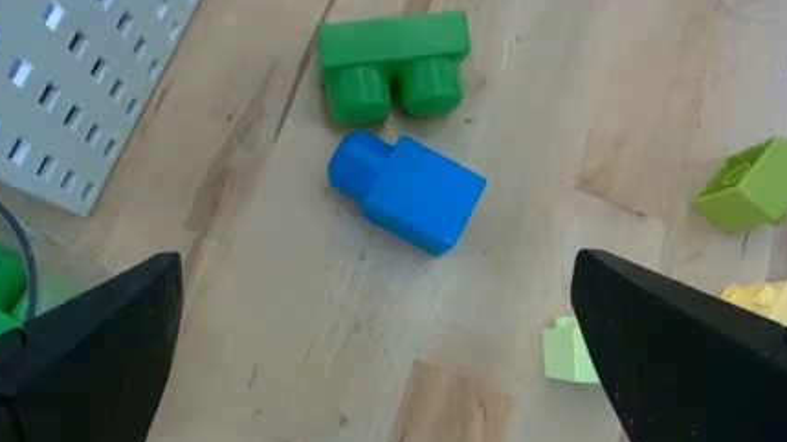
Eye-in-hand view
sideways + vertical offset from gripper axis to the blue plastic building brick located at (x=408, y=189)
2 centimetres right, then 3 centimetres down
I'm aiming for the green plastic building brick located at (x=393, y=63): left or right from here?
Right
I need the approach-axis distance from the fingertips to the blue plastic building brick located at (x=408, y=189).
Roughly 12 centimetres
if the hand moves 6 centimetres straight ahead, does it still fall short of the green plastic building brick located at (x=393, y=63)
Yes
